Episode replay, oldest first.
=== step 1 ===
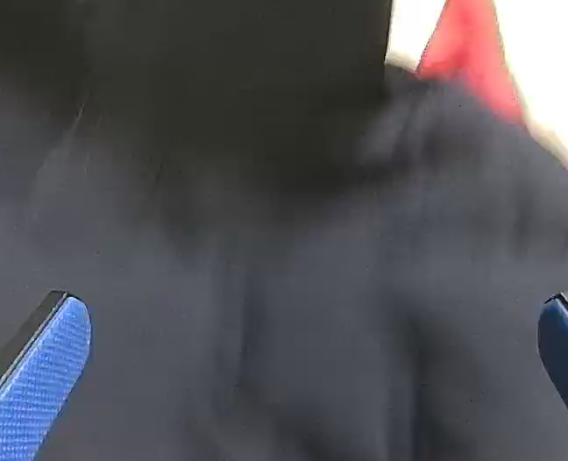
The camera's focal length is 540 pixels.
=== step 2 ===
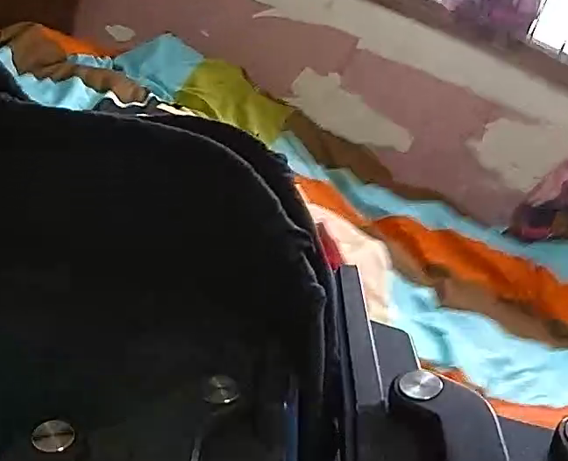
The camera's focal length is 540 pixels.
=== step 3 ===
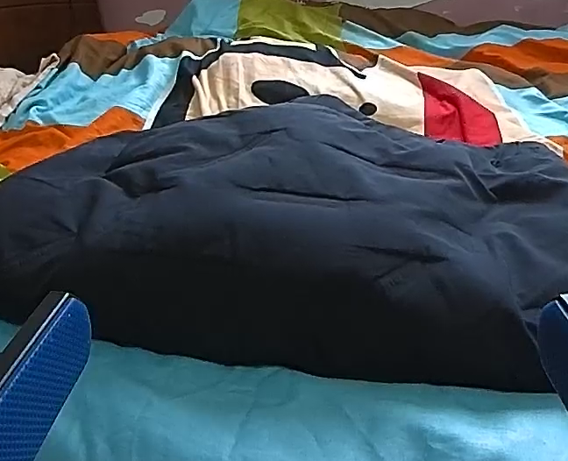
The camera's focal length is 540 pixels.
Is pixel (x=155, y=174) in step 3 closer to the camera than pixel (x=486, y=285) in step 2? yes
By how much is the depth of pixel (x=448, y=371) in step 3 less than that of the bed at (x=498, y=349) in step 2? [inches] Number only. 19.5
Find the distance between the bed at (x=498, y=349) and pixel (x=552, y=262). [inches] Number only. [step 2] 18.5
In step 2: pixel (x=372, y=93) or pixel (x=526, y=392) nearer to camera pixel (x=526, y=392)
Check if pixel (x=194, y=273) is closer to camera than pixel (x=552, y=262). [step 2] yes
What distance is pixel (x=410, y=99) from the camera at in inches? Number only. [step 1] 9.3
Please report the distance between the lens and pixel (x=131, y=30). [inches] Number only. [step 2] 64.4
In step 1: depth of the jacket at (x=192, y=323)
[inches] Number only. 8.8
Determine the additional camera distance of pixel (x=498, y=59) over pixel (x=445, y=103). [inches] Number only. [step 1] 1.7
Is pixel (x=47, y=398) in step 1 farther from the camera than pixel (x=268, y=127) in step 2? no
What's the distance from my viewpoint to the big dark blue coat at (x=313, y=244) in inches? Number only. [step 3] 12.4
